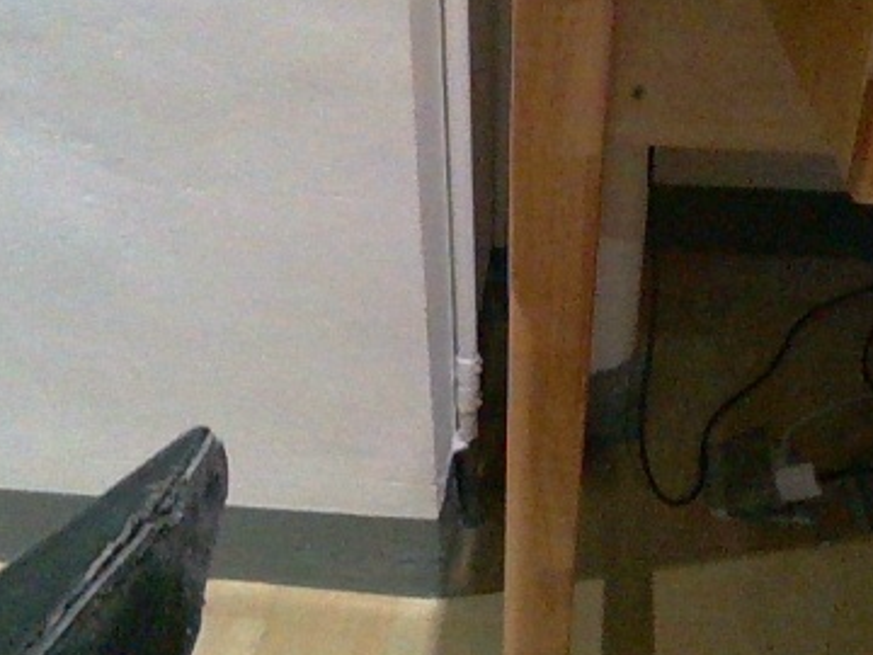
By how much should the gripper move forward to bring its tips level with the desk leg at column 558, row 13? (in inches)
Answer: 11.0
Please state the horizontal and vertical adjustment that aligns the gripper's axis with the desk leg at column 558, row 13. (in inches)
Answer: 0.2 to the right and 1.1 down
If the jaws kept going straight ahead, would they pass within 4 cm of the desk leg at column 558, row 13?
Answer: yep
